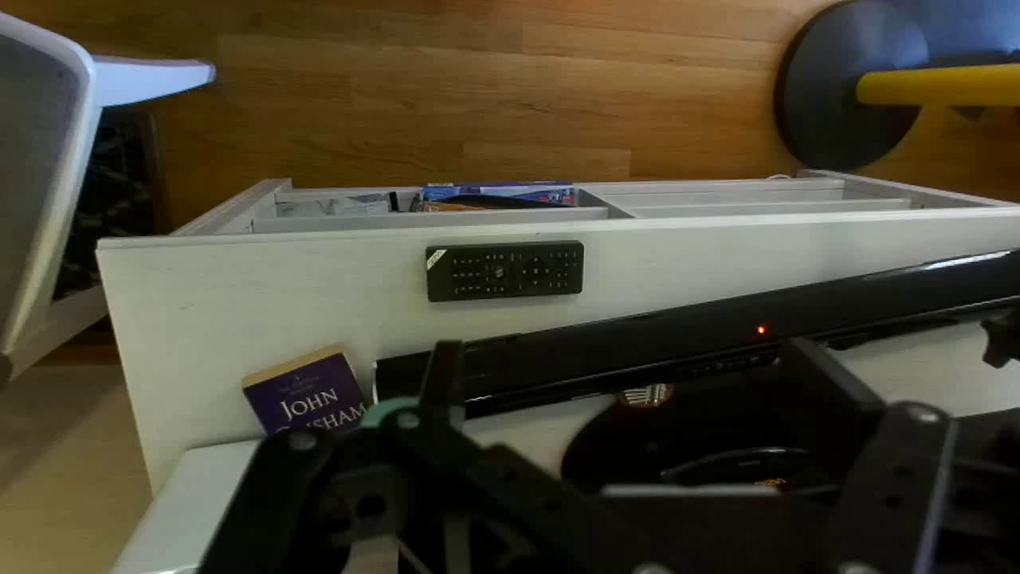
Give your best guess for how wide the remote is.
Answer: ~2.2 inches
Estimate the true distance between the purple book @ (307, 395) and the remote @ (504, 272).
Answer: ~9.1 inches
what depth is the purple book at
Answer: ~23.0 inches
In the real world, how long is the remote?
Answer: ~6.2 inches
